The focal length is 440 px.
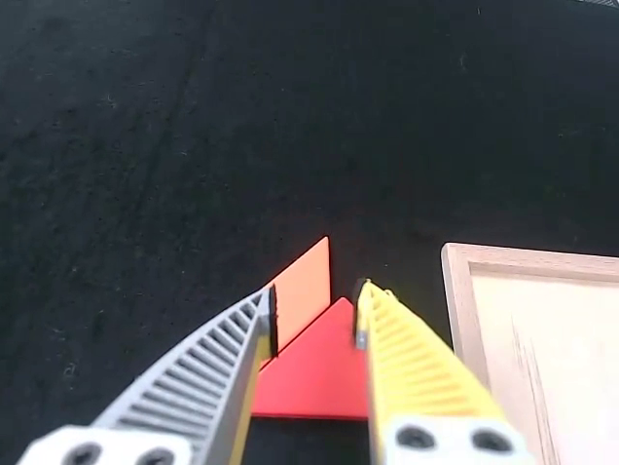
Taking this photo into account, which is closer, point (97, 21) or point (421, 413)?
point (421, 413)

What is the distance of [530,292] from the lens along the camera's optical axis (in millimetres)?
215

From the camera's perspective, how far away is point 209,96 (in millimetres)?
267

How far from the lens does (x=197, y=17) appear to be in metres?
0.30

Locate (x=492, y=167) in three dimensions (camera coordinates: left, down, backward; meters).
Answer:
(-0.106, -0.038, -0.260)

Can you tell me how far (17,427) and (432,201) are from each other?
21.4 centimetres

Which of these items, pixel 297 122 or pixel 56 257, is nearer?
pixel 56 257

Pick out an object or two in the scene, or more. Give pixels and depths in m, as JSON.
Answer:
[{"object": "red triangle", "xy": [314, 372], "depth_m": 0.178}]

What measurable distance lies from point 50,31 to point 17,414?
0.24m

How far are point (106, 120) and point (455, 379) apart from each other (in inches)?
9.22

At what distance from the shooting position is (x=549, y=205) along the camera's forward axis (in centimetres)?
24.9

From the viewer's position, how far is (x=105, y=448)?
69mm

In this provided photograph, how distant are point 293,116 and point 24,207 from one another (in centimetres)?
15.1

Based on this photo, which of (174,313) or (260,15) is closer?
(174,313)

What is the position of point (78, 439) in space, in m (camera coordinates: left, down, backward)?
(0.037, 0.033, -0.071)

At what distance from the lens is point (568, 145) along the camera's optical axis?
0.907ft

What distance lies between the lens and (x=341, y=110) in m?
0.27

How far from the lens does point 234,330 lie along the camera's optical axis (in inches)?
4.36
